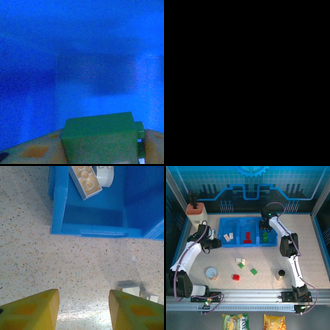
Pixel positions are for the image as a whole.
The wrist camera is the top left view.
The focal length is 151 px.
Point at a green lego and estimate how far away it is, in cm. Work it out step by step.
Location: (102, 140)
Opposite edges: (61, 141), (138, 141)
Size in the image = 138 - 61 = 77 px
Real size ≈ 4.0 cm
Distance = focal length · real size / size in the image = 151 · 4.0 / 77 = 7.8 cm
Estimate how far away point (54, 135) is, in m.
0.081
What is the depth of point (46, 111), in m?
0.123
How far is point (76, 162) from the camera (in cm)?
8.2
